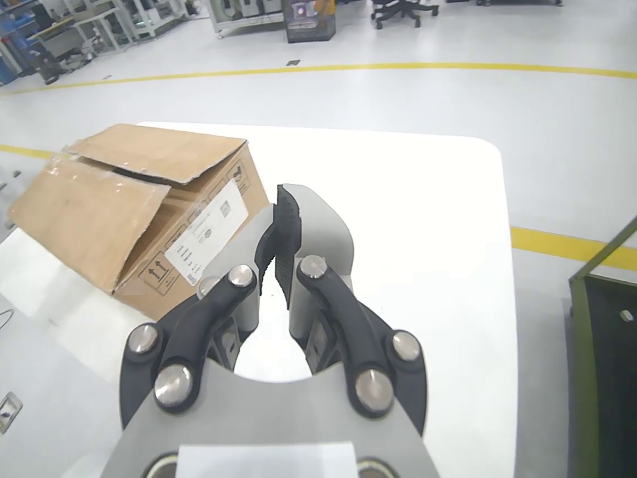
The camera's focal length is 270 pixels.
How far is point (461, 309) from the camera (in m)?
0.306
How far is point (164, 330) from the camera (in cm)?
7.2
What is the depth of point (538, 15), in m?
2.147
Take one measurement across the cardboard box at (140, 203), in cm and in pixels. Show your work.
Actual span ~ 22.7 cm
Edges: (81, 275), (199, 134)
Apparent span = sqrt((199 - 81)**2 + (275 - 134)**2) = 184 px
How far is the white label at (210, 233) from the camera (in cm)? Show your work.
Actual span ~ 12.2 cm
Edges: (178, 270), (242, 198)
Apparent span = sqrt((242 - 178)**2 + (270 - 198)**2) = 96 px
Depth = focal length * actual span / apparent span = 270 * 12.2 / 96 = 34.3 cm
